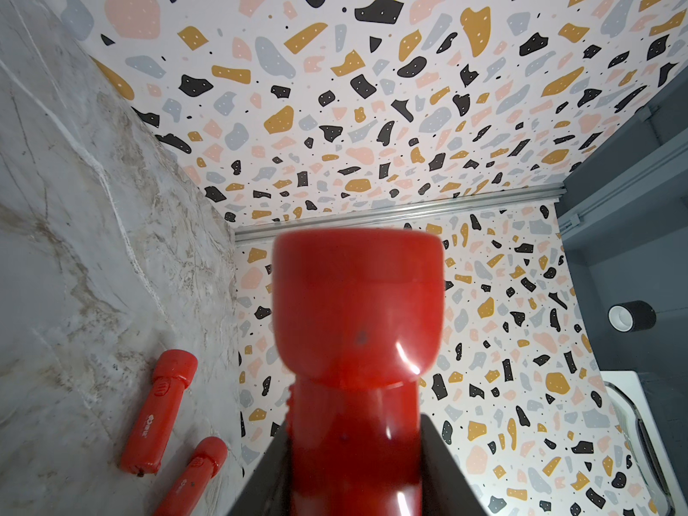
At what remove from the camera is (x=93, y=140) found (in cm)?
32.2

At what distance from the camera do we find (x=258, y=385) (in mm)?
699

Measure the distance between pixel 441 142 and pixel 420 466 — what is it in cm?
62.3

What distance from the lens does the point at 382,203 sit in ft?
2.59

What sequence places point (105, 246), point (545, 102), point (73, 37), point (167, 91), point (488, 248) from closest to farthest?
point (105, 246)
point (73, 37)
point (167, 91)
point (545, 102)
point (488, 248)

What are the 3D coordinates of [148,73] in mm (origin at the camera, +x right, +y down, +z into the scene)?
(-254, -225, 394)

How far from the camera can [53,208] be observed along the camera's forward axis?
26.3 centimetres

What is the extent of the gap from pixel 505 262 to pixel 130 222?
0.86 meters

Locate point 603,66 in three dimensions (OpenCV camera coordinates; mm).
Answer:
(450, -310, 498)

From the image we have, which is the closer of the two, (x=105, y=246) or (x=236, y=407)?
(x=105, y=246)

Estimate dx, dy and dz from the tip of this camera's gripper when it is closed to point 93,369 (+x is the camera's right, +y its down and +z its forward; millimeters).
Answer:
(-239, 44, 182)

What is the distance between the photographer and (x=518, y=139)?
0.64m

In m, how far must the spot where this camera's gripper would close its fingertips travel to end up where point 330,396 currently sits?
0.04

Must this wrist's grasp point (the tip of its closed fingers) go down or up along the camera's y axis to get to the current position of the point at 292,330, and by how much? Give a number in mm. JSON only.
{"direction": "up", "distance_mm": 38}

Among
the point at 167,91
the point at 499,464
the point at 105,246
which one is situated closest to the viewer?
the point at 105,246

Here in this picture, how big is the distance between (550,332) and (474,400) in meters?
0.29

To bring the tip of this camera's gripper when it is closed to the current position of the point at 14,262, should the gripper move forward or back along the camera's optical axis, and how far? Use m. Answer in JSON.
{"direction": "forward", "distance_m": 0.132}

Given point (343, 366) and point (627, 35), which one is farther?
point (627, 35)

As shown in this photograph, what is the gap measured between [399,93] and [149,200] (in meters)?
0.41

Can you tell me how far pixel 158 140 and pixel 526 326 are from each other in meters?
0.93

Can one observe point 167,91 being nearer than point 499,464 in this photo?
Yes

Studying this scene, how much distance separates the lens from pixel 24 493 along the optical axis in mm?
204

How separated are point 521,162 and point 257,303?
750 mm

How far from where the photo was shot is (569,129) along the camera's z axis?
0.64m

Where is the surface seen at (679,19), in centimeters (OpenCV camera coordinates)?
(51.8, -34.4, 44.5)

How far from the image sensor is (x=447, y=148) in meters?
0.62

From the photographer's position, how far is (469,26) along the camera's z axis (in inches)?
15.87
